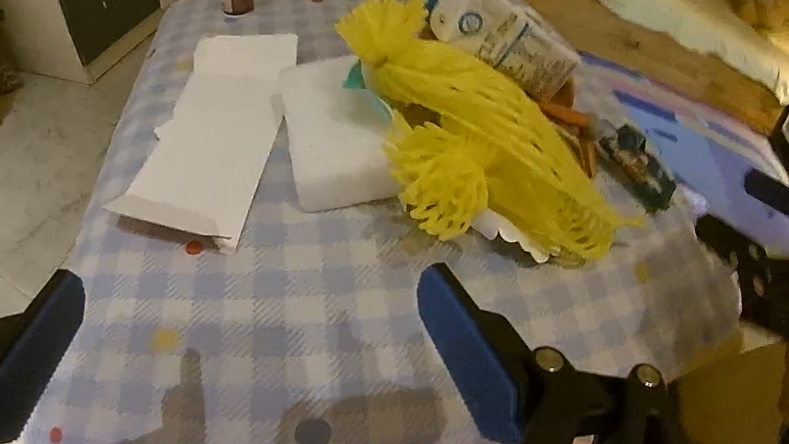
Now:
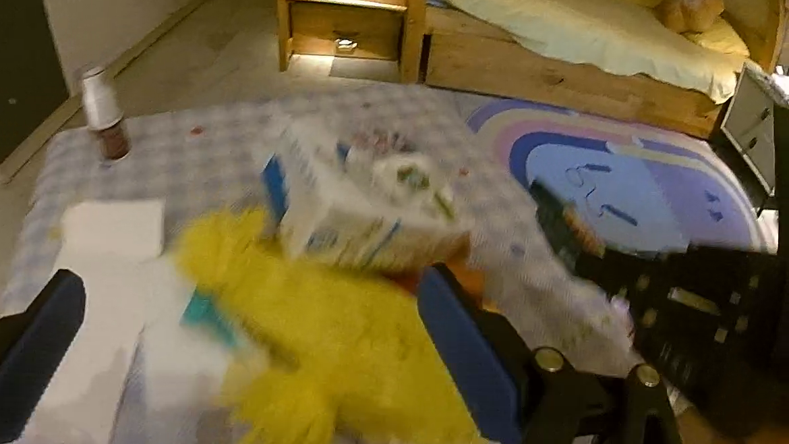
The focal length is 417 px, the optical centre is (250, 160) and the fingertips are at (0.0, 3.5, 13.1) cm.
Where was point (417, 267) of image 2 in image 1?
[535, 87]
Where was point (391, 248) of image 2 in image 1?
[519, 53]
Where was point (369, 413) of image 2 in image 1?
[515, 182]
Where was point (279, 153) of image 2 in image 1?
out of view
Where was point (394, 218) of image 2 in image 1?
[524, 18]
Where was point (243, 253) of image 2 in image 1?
[405, 23]
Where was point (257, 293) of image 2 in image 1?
[418, 58]
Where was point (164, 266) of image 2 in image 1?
[307, 71]
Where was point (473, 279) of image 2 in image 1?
[579, 116]
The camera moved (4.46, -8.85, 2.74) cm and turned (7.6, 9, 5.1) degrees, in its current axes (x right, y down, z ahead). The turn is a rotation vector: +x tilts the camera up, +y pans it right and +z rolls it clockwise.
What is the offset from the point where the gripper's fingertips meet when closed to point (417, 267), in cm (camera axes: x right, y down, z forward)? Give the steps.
Match in image 1: (535, 87)
Lens distortion: too large to triangulate
Depth by eye ≈ 21.5 cm
Right of the camera ≈ 9.4 cm
Down from the camera ≈ 6.0 cm
From the fingertips = (right, down, depth) - fingertips = (9.4, 6.0, 21.5) - (0.0, 3.5, 13.1) = (9.4, 2.5, 8.4) cm
Would the fingertips close on that exact spot? no
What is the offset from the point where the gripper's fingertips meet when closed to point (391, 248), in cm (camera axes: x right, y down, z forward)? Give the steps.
Match in image 1: (519, 53)
Lens distortion: too large to triangulate
Depth by eye ≈ 19.4 cm
Right of the camera ≈ 7.0 cm
Down from the camera ≈ 4.3 cm
From the fingertips = (right, down, depth) - fingertips = (7.0, 4.3, 19.4) - (0.0, 3.5, 13.1) = (7.0, 0.8, 6.3) cm
Would the fingertips close on that exact spot? no
